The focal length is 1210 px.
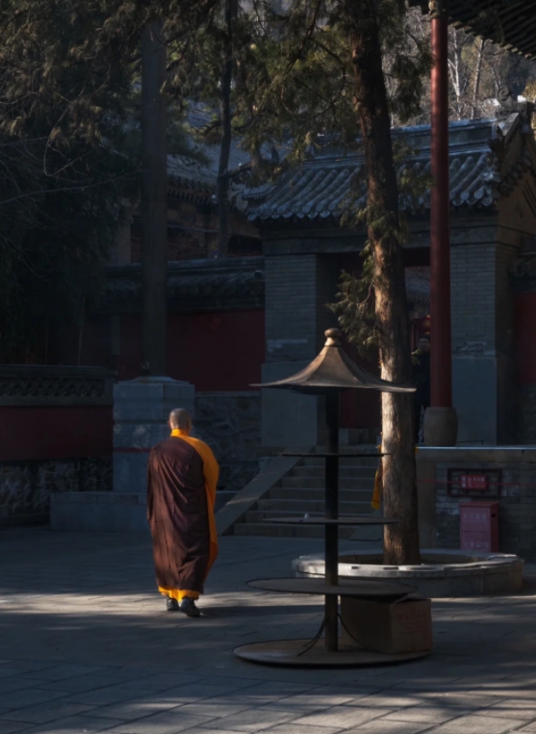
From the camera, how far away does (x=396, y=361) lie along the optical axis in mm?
9461

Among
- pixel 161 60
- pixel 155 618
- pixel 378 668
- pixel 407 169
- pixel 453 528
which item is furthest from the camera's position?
pixel 161 60

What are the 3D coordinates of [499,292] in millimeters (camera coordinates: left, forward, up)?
(-3087, 16156, 993)

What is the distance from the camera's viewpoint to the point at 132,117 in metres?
20.7

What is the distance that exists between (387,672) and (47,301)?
1242 centimetres

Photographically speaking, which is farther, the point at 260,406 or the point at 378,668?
the point at 260,406

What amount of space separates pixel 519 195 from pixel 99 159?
5985 mm

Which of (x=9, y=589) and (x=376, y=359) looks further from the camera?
(x=376, y=359)

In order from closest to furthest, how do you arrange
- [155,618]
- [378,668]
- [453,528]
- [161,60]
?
[378,668]
[155,618]
[453,528]
[161,60]

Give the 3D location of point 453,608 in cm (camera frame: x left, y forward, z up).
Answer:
(-139, 909, -181)

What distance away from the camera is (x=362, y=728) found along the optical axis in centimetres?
539

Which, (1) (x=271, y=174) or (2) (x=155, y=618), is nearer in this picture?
(2) (x=155, y=618)

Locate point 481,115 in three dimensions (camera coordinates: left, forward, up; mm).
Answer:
(-5897, 33500, 6946)

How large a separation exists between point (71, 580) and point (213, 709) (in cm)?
532

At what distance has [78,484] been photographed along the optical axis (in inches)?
711

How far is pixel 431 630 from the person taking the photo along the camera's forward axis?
732 cm

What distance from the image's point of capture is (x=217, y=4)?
10594 mm

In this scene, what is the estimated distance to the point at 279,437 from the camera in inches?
672

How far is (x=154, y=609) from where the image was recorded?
9.23m

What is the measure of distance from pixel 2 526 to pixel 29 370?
224 cm

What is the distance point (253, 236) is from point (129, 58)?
12562 mm

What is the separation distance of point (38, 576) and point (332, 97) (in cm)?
512

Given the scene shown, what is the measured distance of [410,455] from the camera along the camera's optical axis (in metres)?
9.45
